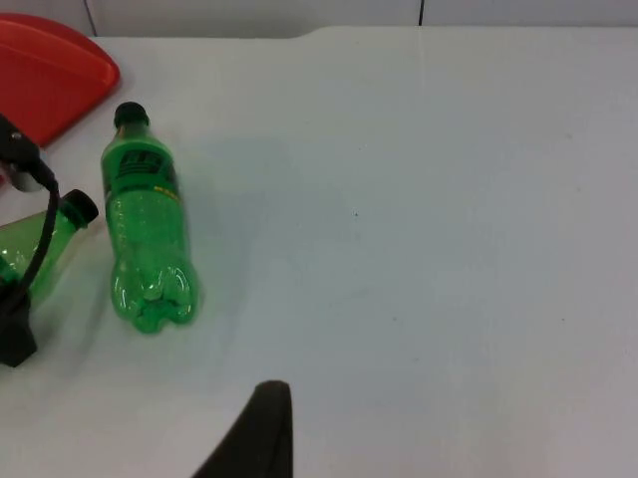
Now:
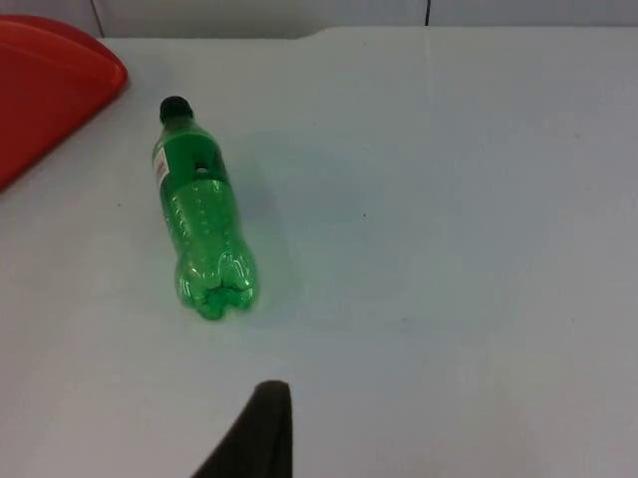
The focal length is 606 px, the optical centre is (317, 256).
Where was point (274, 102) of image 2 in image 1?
[268, 101]
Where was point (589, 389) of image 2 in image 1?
[584, 390]
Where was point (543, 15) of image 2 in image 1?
[538, 15]
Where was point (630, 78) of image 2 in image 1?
[625, 77]
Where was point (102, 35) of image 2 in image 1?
[94, 34]
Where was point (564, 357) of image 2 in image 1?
[559, 357]
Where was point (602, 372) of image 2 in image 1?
[597, 373]
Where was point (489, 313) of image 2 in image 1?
[484, 313]
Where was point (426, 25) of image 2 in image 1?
[419, 24]
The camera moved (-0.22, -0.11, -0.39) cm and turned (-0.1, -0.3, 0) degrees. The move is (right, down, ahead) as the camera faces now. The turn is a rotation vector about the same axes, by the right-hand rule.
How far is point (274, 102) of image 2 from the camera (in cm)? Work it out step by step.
Match in image 1: (268, 101)
Lens distortion: small
Without the rotation = (268, 101) rotated by (0.1, 0.3, 0) degrees = (271, 100)
Parallax in x = 271 − 274 = -3 px, too small to triangulate
Depth ≈ 63.9 cm
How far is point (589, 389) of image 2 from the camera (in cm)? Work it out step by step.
Match in image 1: (584, 390)
Lens distortion: small
Without the rotation = (584, 390) rotated by (0.1, 0.3, 0) degrees = (588, 389)
Parallax in x = 588 − 589 = -1 px, too small to triangulate
Depth ≈ 41.8 cm
